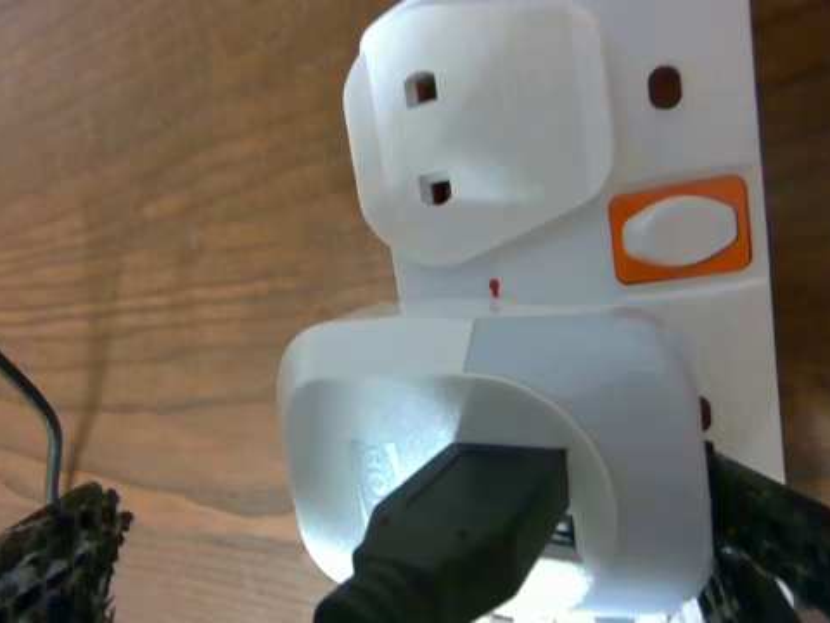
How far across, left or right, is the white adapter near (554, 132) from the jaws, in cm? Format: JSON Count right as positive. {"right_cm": 3.0}
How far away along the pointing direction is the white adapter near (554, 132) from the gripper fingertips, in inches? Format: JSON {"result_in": 1.0}
